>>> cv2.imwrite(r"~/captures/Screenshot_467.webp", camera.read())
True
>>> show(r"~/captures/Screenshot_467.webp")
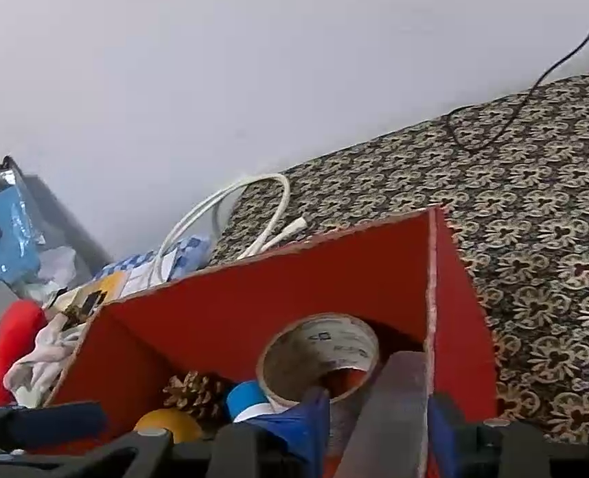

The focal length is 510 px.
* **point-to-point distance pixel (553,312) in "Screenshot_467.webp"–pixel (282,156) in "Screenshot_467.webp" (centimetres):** 49.2
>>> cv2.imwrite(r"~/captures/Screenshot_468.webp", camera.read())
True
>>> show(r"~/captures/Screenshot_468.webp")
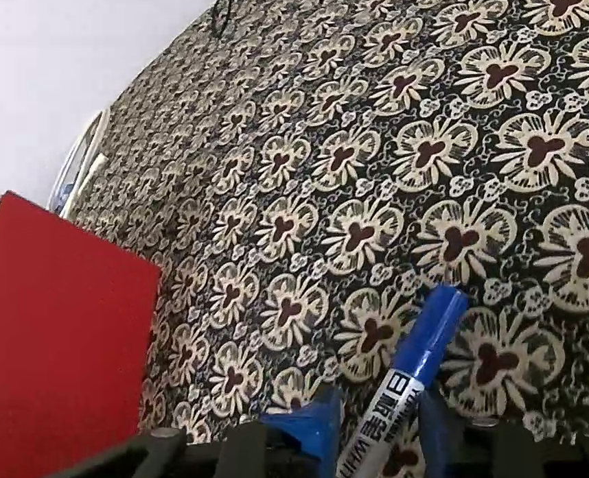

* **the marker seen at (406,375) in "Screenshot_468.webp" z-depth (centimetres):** 13.7
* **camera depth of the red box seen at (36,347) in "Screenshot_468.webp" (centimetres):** 27.2
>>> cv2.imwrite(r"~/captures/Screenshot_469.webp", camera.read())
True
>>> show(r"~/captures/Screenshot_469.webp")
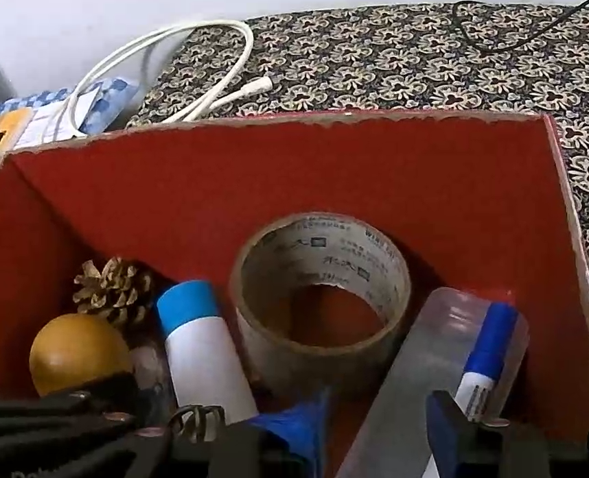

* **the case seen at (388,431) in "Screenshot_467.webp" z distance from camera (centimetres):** 26.1
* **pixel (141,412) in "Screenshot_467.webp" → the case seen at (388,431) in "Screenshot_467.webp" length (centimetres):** 23.1
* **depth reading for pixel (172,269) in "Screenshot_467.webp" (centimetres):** 70.4
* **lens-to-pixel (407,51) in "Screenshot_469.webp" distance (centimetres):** 46.5
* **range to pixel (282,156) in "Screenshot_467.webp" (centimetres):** 74.2
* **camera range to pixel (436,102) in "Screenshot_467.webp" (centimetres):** 63.7
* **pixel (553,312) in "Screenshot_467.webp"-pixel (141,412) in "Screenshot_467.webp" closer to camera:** pixel (553,312) in "Screenshot_467.webp"
